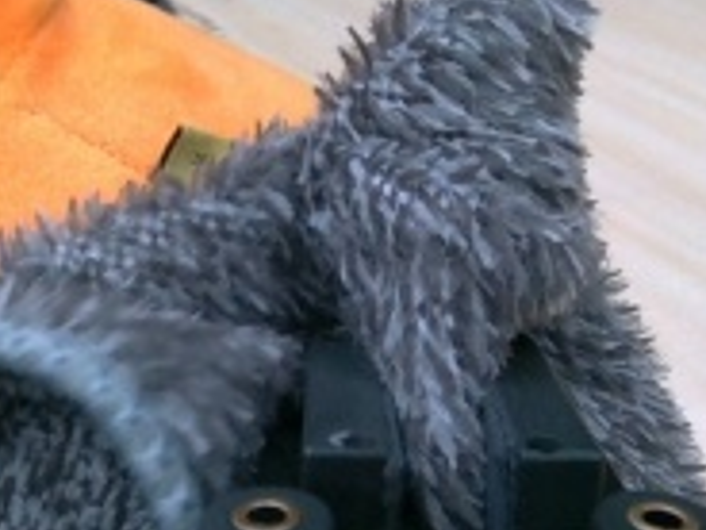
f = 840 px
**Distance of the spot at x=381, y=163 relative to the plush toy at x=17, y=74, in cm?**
about 7.8cm

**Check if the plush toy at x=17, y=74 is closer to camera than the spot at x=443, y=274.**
no

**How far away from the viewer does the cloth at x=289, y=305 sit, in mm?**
about 98mm

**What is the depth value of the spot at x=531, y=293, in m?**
about 0.092m

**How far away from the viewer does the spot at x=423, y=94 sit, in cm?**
about 9.4cm

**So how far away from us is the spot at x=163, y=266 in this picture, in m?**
about 0.095m

